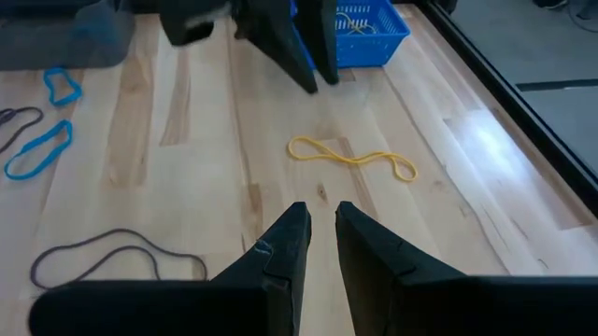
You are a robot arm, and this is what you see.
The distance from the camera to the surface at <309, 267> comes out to 26 centimeters.
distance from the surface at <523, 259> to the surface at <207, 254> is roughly 29 centimeters
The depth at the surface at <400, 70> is 44 centimeters.
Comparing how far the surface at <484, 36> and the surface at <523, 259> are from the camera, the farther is the surface at <484, 36>.
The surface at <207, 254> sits 26 centimeters from the camera.
